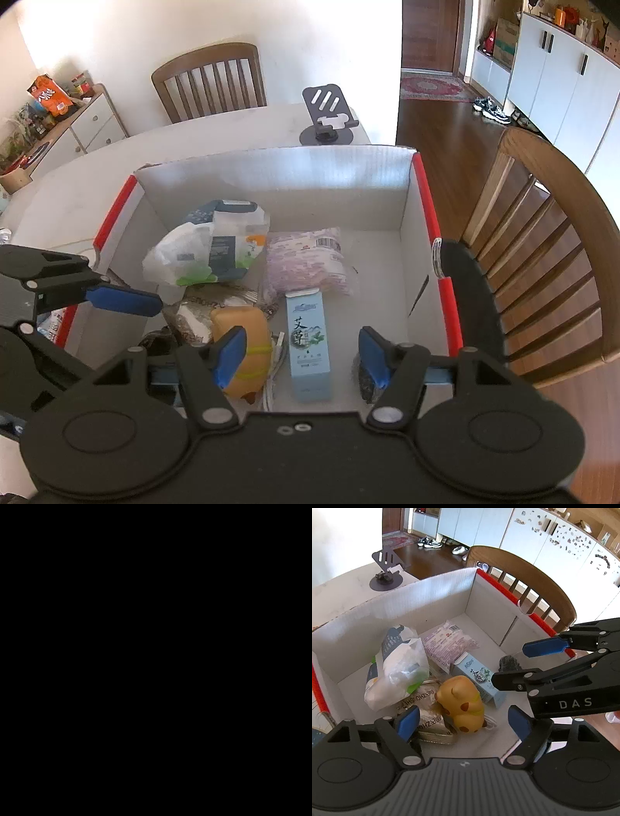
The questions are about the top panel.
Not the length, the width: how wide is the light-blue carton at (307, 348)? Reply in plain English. Just about 0.030 m.
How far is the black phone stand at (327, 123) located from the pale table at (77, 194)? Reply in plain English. I get 0.513 m.
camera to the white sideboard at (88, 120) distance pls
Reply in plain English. 0.833 m.
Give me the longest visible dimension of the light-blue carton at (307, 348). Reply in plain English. Around 0.091 m, longest side.
